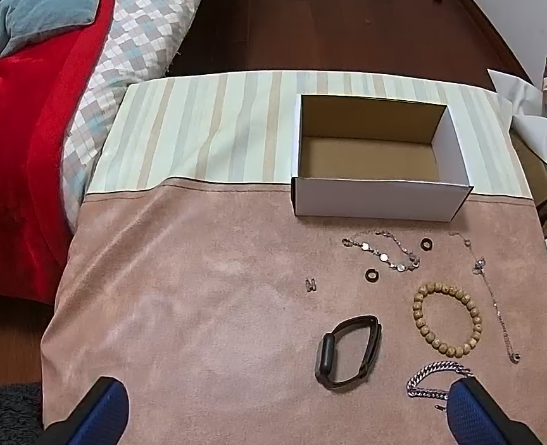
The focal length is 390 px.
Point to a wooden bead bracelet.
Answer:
[446, 317]

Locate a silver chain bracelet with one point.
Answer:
(431, 380)

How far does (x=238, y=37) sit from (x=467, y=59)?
0.874m

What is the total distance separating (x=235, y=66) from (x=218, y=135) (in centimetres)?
90.5

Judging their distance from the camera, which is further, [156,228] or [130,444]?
[156,228]

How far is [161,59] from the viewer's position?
0.633m

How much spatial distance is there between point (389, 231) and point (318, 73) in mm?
272

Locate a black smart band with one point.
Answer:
(347, 353)

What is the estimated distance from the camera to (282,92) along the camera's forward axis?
1.708 ft

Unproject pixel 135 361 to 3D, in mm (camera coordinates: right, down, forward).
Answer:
(-139, 135, 351)

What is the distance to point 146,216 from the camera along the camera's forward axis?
42.4cm

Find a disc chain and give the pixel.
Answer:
(380,248)

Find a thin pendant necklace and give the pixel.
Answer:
(494,295)

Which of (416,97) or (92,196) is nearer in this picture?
(92,196)

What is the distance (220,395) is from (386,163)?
32.2 cm

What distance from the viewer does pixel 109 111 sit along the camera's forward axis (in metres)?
0.516

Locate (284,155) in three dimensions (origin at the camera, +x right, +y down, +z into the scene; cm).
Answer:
(1.3, -8.1, 46.8)

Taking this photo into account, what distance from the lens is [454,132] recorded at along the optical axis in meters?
0.390

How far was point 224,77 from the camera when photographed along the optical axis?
554 millimetres

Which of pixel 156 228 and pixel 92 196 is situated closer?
pixel 156 228

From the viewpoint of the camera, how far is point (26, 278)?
1.889 feet

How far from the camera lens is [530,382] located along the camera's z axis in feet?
1.031

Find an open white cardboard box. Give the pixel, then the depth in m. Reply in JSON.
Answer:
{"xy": [378, 200], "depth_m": 0.389}
